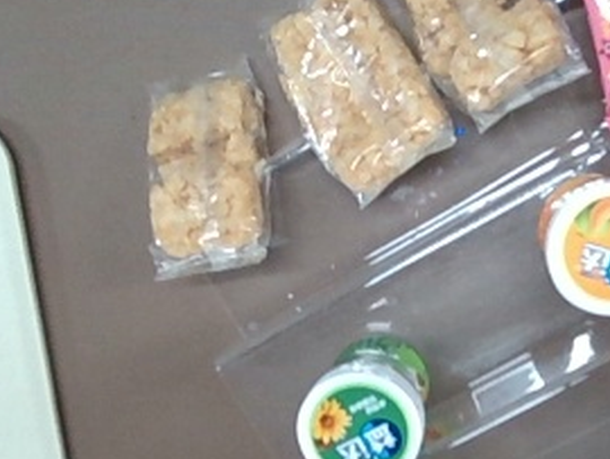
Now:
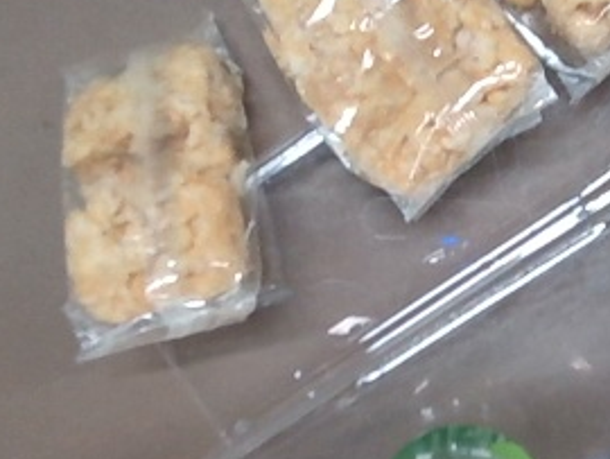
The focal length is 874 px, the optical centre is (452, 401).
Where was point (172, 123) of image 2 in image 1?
[219, 133]
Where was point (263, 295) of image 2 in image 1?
[271, 241]
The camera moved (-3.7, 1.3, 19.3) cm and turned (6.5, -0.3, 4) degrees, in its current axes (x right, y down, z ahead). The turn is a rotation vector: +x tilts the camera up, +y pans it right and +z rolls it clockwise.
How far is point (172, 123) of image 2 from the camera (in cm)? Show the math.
Same point in image 1: (219, 133)
Lens distortion: small
Corrected for the turn = (219, 133) rotated by (-6.5, 0.3, -4) degrees = (216, 255)
Shift in y = 255 - 123 = 132 px
Pixels from centre = 255 - 401 = -146 px
Depth = (focal length * move down - pixels from centre * move ahead) / shift = (874 * 1.3 - (-146) * 19.3) / 132 = (1136.2 - (-2817.8)) / 132 = 3954 / 132 = 30.0 cm
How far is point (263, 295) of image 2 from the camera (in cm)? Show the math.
Same point in image 1: (271, 241)
Lens distortion: small
Corrected for the turn = (271, 241) rotated by (-6.5, 0.3, -4) degrees = (271, 354)
Shift in y = 354 - 295 = 59 px
Pixels from centre = 354 - 401 = -47 px
Depth = (focal length * move down - pixels from centre * move ahead) / shift = (874 * 1.3 - (-47) * 19.3) / 59 = (1136.2 - (-907.1)) / 59 = 2043.3 / 59 = 34.6 cm
